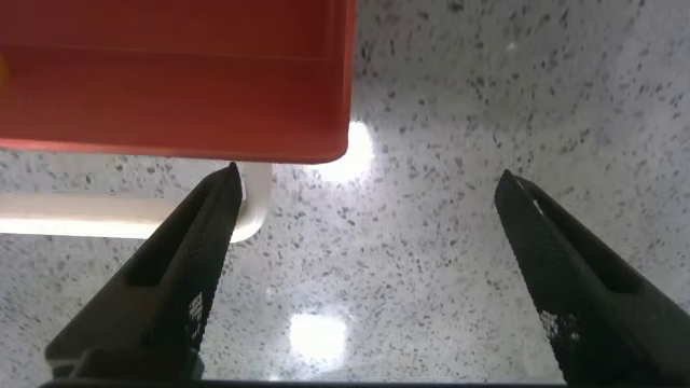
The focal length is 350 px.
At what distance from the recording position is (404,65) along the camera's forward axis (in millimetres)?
129

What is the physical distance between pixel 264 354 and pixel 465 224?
0.520ft

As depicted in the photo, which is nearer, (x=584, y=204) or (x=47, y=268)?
(x=584, y=204)

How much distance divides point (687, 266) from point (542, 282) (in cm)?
16.4

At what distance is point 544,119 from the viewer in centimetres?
14.1

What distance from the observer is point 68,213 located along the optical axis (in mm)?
124

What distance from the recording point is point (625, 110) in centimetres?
13.9

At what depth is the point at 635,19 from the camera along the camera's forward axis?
0.395ft

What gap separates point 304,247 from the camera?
18.0cm

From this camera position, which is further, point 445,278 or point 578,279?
point 445,278

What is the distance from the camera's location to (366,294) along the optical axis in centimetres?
20.1

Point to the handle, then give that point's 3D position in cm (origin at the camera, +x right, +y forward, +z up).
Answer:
(128, 216), at (-7.7, 12.6, -0.7)

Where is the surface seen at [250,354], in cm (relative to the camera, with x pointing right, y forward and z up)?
(-6.2, 23.5, -10.5)

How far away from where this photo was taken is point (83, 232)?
0.413 feet

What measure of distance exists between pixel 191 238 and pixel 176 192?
0.282 ft

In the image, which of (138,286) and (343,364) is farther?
(343,364)

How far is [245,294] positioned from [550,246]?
0.161 metres

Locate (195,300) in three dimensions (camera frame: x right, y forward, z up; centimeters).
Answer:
(-3.6, 8.4, -2.5)
